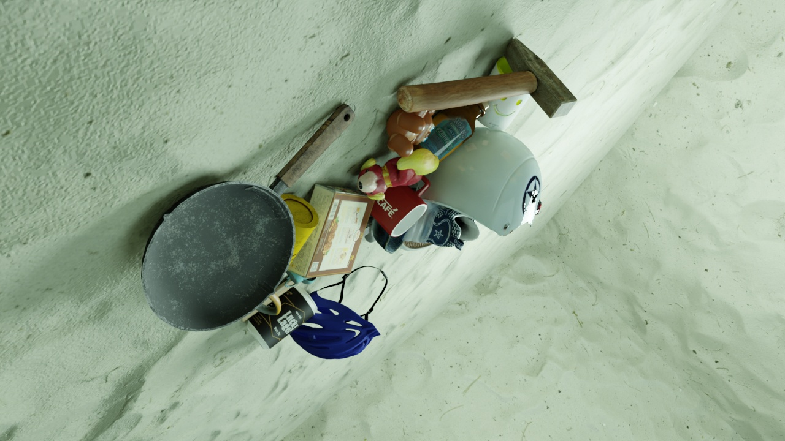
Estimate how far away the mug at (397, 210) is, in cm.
100.2
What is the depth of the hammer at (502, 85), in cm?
87.3
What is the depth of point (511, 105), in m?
0.970
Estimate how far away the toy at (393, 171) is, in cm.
91.8
